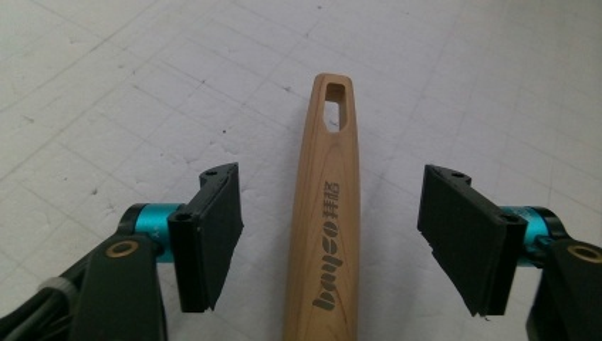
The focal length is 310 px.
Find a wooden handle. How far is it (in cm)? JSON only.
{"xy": [320, 314], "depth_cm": 8.8}
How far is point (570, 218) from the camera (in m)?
0.137
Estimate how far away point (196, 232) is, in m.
0.066
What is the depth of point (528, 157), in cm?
15.1
